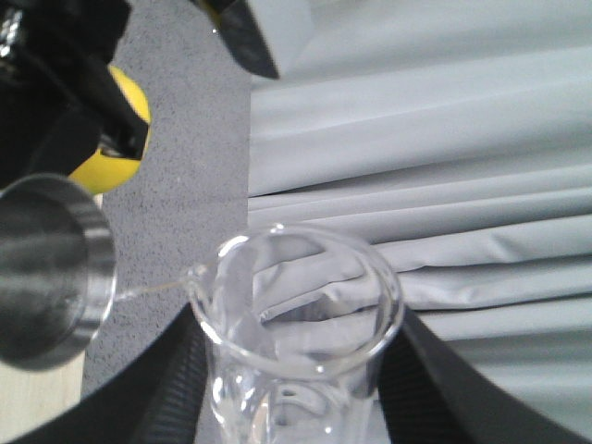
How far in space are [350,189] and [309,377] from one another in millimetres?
597

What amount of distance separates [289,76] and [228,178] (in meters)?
0.236

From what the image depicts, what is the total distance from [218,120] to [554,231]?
45.1 cm

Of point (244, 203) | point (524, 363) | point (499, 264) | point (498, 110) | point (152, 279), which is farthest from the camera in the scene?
point (244, 203)

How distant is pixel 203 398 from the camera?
4.07 inches

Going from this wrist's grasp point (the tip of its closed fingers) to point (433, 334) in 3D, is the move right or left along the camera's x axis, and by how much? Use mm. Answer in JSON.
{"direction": "right", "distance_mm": 27}

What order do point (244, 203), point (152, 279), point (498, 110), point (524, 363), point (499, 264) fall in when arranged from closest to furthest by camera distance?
point (152, 279)
point (524, 363)
point (499, 264)
point (498, 110)
point (244, 203)

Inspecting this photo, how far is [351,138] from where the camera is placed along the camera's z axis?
679 millimetres

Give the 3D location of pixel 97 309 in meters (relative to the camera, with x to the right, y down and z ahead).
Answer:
(-0.054, 0.026, 0.123)

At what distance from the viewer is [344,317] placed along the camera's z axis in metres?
0.130

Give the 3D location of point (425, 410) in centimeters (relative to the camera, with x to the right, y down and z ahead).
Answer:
(2.3, 3.6, 8.3)

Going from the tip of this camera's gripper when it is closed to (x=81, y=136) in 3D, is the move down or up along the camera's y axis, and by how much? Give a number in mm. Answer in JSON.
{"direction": "up", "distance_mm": 57}

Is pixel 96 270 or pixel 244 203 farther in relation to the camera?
pixel 244 203

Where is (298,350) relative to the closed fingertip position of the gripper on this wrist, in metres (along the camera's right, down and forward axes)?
(-0.001, 0.010, 0.020)

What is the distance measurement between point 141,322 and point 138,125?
0.274m

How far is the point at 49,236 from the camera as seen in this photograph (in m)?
0.119

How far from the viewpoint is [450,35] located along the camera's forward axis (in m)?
0.696

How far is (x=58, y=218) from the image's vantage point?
0.120 m

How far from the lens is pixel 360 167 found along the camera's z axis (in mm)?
669

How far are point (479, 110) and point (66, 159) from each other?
0.586 m

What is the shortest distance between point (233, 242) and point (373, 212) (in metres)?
0.505

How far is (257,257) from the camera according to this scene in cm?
12.3

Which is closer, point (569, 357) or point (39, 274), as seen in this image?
point (39, 274)

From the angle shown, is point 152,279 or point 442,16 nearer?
point 152,279

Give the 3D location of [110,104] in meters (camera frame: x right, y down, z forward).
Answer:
(-0.071, -0.041, 0.173)

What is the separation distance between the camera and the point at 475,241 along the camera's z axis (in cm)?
56.6

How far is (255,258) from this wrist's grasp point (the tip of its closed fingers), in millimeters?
24
